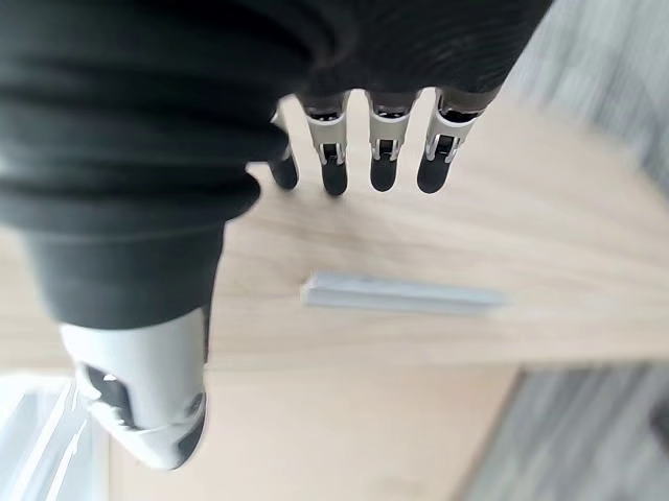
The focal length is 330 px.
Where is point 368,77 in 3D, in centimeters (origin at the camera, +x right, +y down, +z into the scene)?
(1.4, -5.4, 9.5)

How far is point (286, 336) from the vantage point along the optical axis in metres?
0.11

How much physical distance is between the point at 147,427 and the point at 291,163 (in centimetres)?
15.6

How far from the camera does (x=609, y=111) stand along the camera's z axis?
2.180ft

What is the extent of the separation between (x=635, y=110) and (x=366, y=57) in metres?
0.84

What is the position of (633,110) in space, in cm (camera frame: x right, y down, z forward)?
(60.5, -29.9, 62.8)

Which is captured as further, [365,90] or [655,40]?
[655,40]

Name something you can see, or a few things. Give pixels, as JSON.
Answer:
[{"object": "silver handle", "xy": [402, 294]}]

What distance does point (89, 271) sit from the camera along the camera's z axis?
7.3 centimetres

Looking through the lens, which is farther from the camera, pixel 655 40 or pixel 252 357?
pixel 655 40

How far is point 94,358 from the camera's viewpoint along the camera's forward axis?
86 mm

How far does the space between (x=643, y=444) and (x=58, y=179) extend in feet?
2.84

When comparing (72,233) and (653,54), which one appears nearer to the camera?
(72,233)

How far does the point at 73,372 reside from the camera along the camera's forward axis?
0.10m

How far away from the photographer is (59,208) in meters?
0.07

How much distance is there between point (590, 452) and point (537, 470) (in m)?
0.13

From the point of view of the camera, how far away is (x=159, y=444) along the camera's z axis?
0.11 m

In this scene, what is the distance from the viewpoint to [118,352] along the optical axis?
8.5cm
